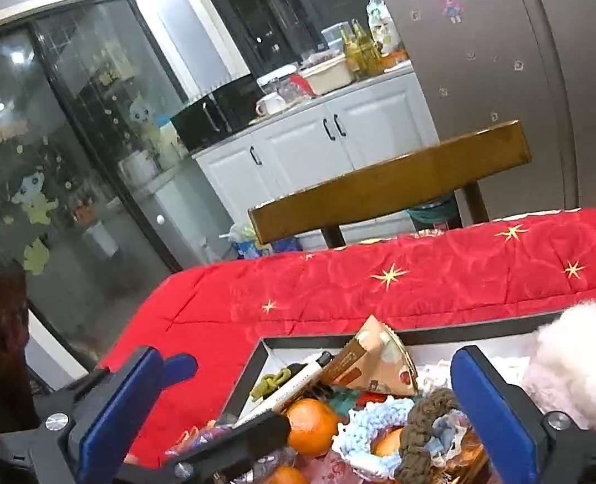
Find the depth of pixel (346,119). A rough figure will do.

About 146 centimetres.

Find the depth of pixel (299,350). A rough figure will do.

About 25 centimetres.

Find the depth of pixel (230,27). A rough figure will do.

About 180 centimetres.

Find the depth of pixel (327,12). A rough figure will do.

About 152 centimetres.

